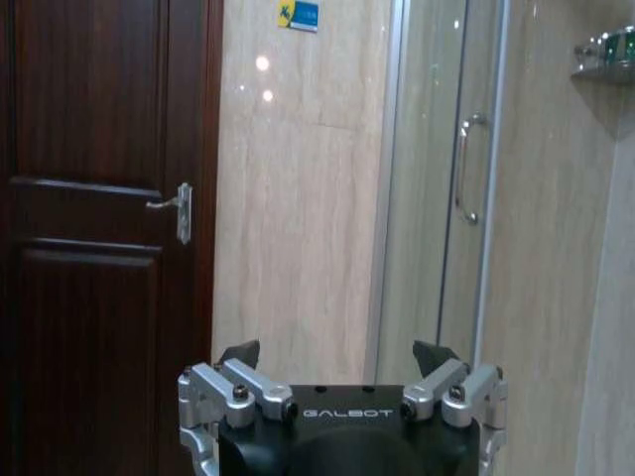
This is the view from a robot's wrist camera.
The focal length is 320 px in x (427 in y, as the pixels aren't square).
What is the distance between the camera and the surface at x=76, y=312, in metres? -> 1.026 m.
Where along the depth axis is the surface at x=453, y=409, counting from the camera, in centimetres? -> 12.2 cm.
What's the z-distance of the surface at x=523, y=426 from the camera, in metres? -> 1.178 m.
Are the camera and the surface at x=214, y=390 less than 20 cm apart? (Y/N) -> Y.
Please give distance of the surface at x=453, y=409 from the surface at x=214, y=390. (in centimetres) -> 9.5 cm.
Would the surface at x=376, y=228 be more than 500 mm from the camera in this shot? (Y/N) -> Y.
